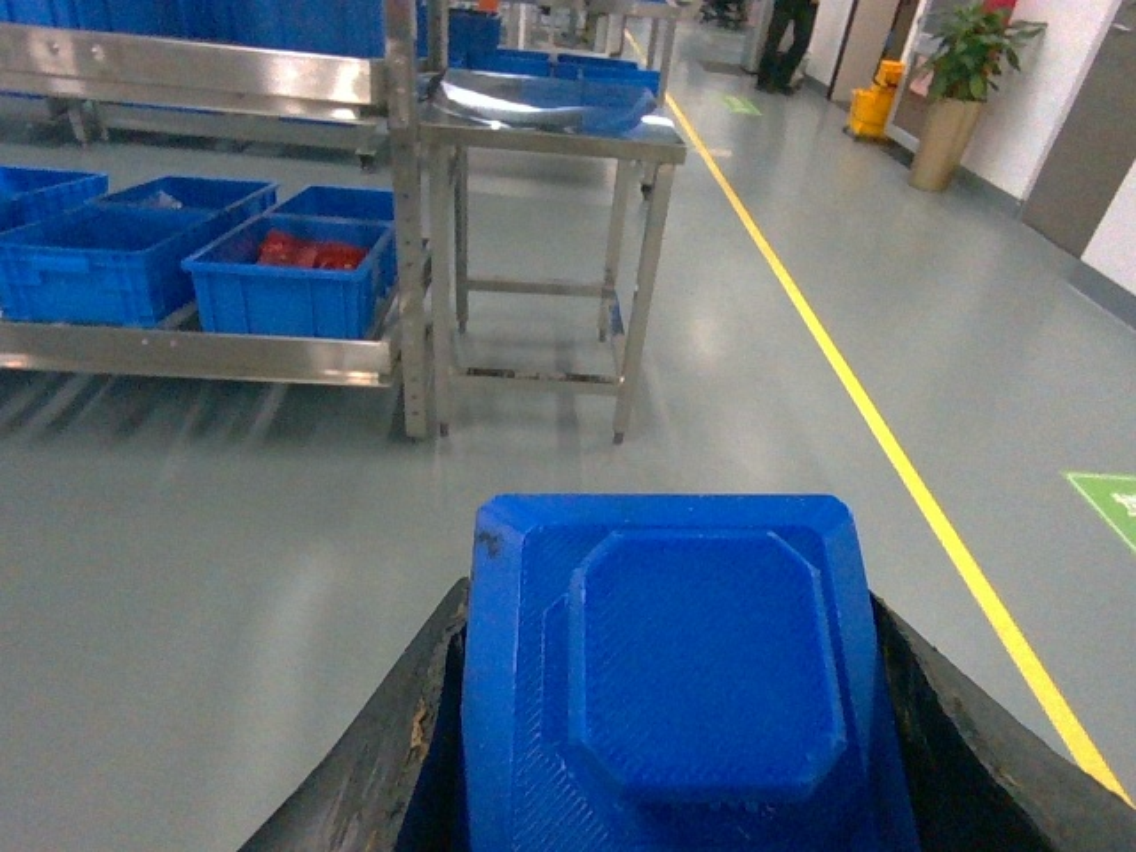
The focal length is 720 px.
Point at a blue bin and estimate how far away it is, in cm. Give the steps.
Location: (677, 691)
Edges: (465, 673), (883, 673)
Span in pixels = 883 - 465 = 418 px
Real span ≈ 4.3 cm
Depth = focal length × real span / span in pixels = 720 × 4.3 / 418 = 7.4 cm
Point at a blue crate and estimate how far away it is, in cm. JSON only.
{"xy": [245, 297], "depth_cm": 145.6}
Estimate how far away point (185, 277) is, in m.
1.646
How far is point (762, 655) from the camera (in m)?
0.073
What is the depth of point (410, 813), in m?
0.062
